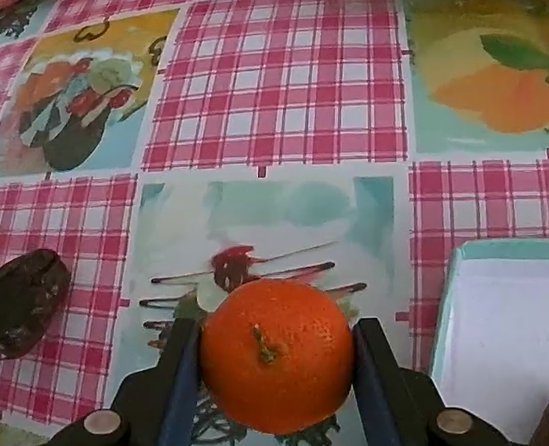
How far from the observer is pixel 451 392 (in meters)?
0.156

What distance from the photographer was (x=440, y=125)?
0.633 feet

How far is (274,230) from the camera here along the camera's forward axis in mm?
198

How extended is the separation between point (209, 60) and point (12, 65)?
164 millimetres

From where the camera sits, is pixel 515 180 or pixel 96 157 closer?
pixel 515 180

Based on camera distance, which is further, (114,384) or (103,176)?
(103,176)

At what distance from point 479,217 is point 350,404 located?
8.7 cm

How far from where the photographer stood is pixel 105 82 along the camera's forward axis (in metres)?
0.258

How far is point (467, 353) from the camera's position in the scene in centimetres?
16.0

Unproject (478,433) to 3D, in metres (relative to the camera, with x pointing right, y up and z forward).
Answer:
(0.035, -0.037, 0.073)

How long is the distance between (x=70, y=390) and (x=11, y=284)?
2.15 inches

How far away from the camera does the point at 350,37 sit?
22.7 cm

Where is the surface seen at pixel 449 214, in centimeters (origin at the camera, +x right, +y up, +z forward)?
(6.9, 0.3, 18.0)

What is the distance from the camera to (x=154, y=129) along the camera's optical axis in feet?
0.765

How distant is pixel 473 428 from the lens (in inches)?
2.94

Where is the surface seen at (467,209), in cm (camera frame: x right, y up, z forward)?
(7.6, 0.5, 17.8)

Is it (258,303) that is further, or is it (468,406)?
(468,406)

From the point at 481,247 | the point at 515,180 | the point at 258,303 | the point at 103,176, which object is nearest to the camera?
the point at 258,303

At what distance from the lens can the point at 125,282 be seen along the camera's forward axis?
20.8cm

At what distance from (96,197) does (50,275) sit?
4.8 cm

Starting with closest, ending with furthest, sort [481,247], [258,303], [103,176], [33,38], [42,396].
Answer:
1. [258,303]
2. [481,247]
3. [42,396]
4. [103,176]
5. [33,38]

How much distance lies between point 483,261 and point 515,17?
139 mm

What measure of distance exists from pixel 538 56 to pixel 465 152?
0.231ft
